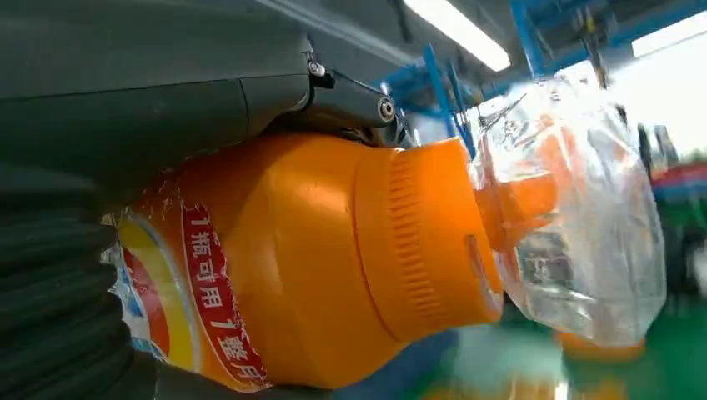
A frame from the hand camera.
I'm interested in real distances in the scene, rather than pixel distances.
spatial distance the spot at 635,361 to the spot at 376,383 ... 25.7 cm
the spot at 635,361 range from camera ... 34.3 cm
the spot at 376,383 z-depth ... 38.5 cm
